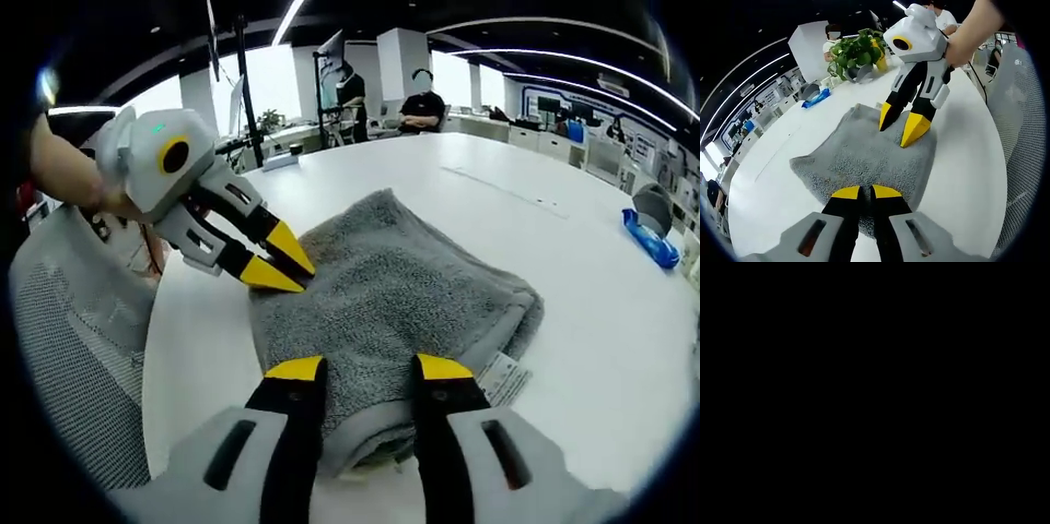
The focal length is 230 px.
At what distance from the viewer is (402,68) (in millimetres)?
3141

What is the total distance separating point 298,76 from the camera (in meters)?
3.357

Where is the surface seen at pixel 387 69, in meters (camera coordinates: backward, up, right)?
(-3.381, 3.595, 0.482)

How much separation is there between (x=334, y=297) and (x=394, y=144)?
0.727 metres

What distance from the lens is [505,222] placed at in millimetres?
263

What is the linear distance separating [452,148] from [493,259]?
577 mm

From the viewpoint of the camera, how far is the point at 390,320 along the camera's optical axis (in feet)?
0.430

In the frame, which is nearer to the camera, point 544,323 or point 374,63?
point 544,323

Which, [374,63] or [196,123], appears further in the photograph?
[374,63]

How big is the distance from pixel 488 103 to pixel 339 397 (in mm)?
6712

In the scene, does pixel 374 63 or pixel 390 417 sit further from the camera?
pixel 374 63

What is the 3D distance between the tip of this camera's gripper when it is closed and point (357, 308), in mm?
29

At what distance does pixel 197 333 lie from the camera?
6.50 inches

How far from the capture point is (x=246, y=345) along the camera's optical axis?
6.13 inches

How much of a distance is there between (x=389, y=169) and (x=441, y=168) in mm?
120

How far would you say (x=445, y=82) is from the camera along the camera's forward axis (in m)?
4.008

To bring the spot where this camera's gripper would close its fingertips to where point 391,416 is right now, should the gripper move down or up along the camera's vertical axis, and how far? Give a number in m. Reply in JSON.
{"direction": "down", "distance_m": 0.020}

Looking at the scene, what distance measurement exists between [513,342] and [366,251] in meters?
0.120

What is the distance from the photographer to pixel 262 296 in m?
0.176

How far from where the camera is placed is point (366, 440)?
81mm

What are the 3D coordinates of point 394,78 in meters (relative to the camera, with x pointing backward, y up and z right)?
(-3.405, 3.323, 0.594)

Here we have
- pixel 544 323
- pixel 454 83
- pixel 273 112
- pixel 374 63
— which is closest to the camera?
pixel 544 323

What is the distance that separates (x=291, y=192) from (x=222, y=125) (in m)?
4.286

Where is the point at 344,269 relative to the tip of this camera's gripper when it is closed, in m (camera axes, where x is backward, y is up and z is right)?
(-0.033, 0.045, -0.024)

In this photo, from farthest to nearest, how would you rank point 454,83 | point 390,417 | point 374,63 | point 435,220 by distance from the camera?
point 454,83
point 374,63
point 435,220
point 390,417

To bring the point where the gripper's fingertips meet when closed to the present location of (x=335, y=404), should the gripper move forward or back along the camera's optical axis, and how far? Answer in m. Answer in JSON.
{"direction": "back", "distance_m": 0.034}

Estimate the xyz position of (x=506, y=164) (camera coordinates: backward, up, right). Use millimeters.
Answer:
(-498, 244, 387)
